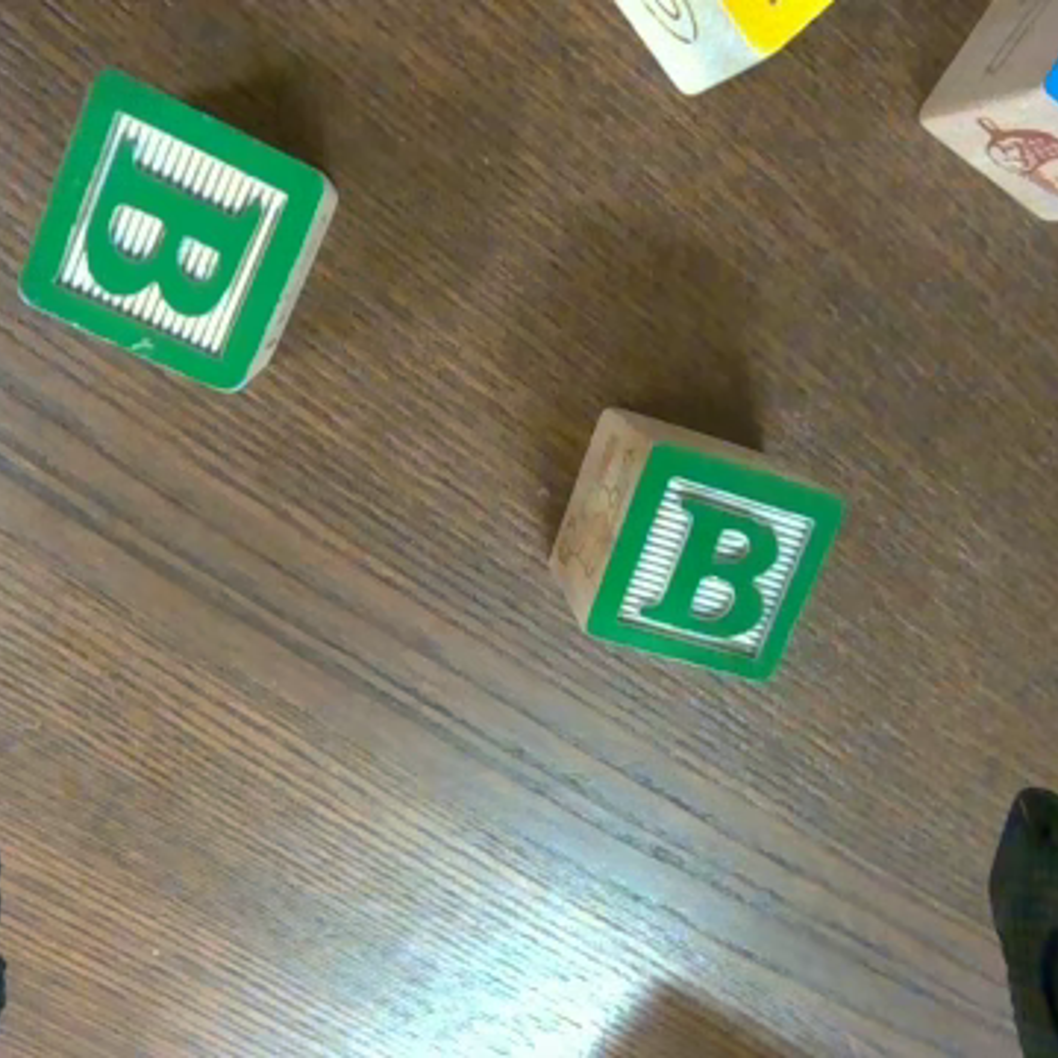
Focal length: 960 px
need width of the block near column 186, row 210 Approximately 3.2 centimeters
